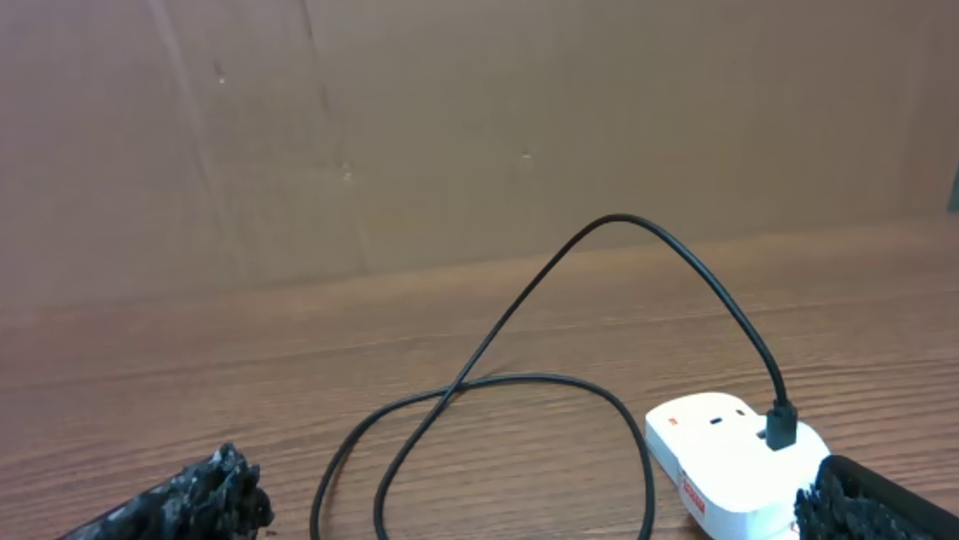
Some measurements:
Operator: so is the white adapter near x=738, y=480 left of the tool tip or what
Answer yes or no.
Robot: no
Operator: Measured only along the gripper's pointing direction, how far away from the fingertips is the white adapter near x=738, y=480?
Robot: It's 0.134 meters.
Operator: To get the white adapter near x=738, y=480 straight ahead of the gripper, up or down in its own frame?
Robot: Go down.
